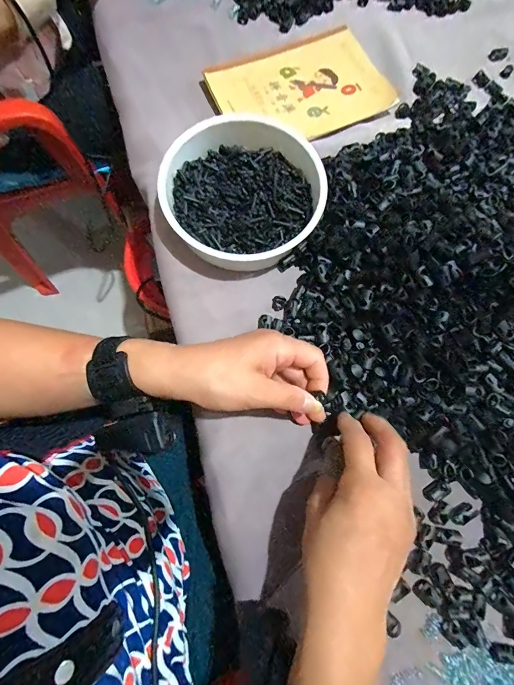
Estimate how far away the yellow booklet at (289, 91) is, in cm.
42.0
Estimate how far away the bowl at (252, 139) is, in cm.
35.7
